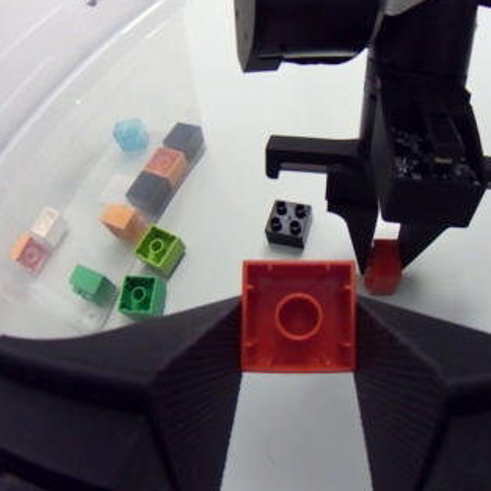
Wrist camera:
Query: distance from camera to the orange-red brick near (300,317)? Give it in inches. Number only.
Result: 3.8
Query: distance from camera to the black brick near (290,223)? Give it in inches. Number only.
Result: 11.1
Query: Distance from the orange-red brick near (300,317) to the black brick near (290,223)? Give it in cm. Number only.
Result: 18.6
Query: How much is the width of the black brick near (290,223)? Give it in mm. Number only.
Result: 33
